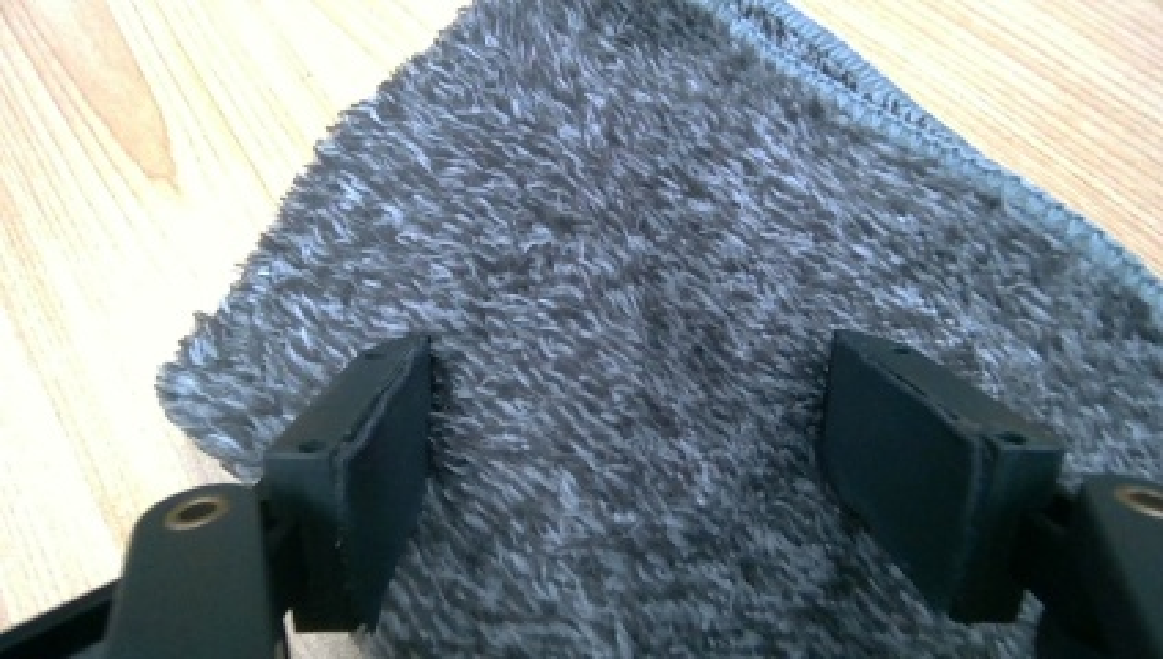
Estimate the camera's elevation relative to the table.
It's 13.1 centimeters up.
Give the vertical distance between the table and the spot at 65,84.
It's 0.0 centimeters up.
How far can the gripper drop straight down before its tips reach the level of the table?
The drop is 2.1 centimeters.
